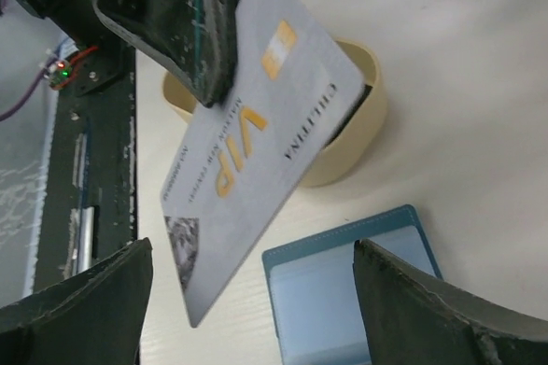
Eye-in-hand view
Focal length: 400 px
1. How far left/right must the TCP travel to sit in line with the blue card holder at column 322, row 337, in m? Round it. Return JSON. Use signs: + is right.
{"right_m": 0.04}
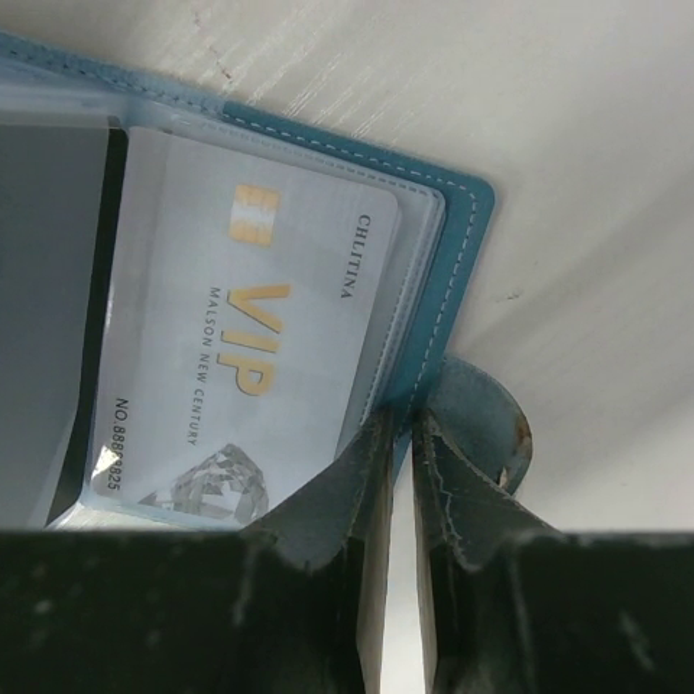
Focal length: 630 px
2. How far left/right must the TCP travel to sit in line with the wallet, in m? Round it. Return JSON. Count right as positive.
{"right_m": -0.05}
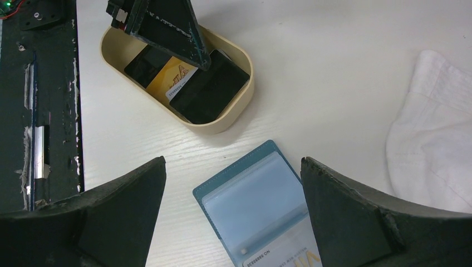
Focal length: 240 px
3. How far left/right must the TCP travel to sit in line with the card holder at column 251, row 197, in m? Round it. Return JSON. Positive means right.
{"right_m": 0.02}
